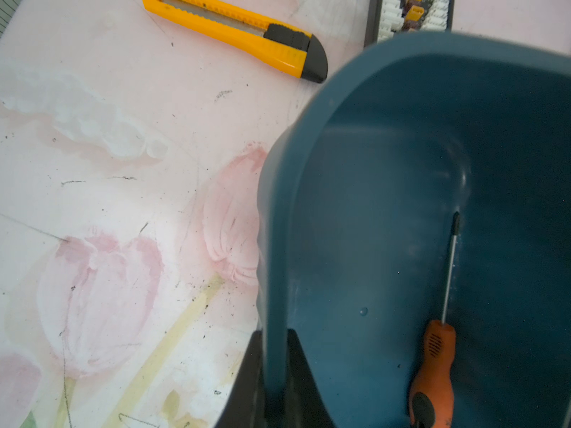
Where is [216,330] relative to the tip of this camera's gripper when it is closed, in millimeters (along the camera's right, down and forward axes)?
(-49, 35, 88)

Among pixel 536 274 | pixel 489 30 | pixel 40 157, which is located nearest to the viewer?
pixel 536 274

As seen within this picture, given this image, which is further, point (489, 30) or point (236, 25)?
point (489, 30)

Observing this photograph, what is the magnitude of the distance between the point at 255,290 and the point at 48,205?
17.0cm

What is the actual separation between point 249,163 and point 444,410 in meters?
0.21

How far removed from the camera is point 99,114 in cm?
18.3

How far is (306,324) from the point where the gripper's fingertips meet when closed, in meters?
0.06

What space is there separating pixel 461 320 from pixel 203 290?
0.19 metres

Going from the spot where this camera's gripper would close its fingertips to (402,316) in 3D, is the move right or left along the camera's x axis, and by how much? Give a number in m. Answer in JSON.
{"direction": "right", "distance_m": 0.084}

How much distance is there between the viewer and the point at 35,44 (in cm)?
18.1

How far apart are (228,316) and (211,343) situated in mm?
22

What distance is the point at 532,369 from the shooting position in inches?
5.70

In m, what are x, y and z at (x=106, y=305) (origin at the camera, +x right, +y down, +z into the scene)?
(-0.135, 0.064, 0.175)

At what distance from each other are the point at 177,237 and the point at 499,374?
0.23 meters

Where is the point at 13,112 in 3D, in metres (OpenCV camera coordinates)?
(-0.213, -0.074, 0.175)

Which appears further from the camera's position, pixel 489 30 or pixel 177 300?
pixel 489 30

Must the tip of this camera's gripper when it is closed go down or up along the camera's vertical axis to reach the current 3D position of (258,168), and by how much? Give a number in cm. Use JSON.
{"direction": "up", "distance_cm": 8.4}

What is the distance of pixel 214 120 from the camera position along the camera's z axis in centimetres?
19.4

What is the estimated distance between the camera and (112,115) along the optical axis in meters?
0.18

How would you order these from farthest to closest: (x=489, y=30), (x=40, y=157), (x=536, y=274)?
(x=489, y=30) → (x=40, y=157) → (x=536, y=274)

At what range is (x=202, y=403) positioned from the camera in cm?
17.9

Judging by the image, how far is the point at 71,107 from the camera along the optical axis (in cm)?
18.1

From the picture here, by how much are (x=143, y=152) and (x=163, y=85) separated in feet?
0.18

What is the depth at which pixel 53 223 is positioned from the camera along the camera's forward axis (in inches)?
6.86

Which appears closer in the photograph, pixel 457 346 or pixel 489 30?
pixel 457 346

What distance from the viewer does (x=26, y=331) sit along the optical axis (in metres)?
0.17

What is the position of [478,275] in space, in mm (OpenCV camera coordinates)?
(125, 37, 164)
